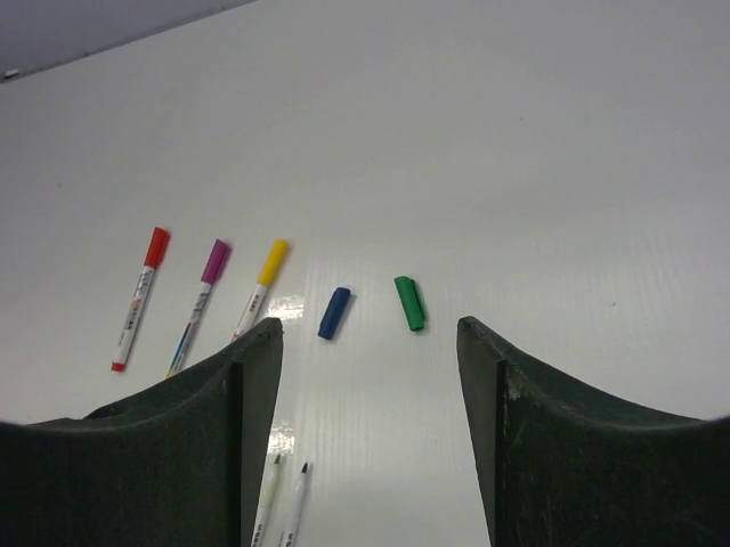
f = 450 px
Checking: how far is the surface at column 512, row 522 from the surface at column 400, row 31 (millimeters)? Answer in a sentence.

Between the surface at column 512, row 522 and the surface at column 400, row 31, the distance is 454mm.

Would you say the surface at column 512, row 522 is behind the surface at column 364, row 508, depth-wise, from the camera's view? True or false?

false

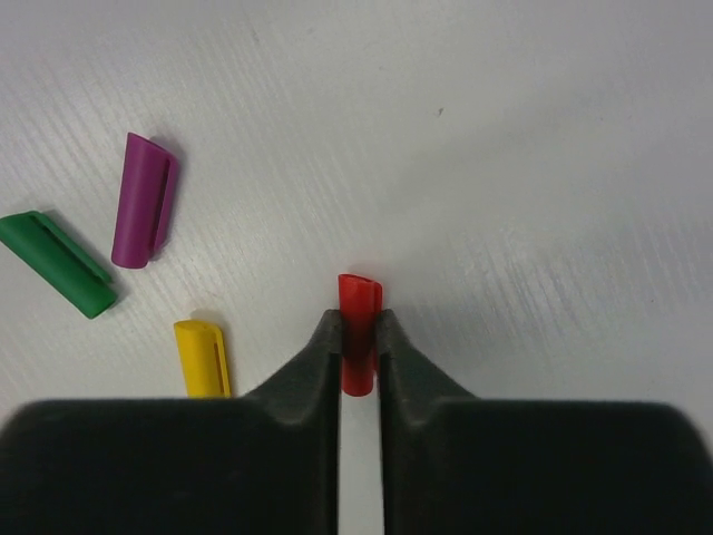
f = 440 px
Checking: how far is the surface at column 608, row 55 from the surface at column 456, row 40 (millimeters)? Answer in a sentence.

Between the surface at column 608, row 55 and the surface at column 456, row 40, the distance is 46mm.

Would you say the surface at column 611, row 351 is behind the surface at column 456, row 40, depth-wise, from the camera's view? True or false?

true

